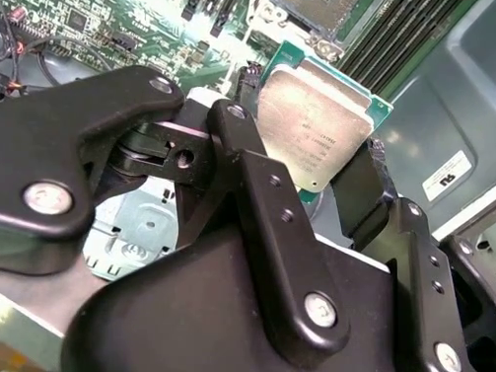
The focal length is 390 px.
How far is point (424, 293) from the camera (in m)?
0.090
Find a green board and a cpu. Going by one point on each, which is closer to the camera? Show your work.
Green board: pixel (85, 10), depth ≈ 26.3 cm
Cpu: pixel (311, 128), depth ≈ 15.0 cm
Depths: 15.0 < 26.3
Closer to the camera: cpu
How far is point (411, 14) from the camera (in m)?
0.261
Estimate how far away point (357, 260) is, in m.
0.100
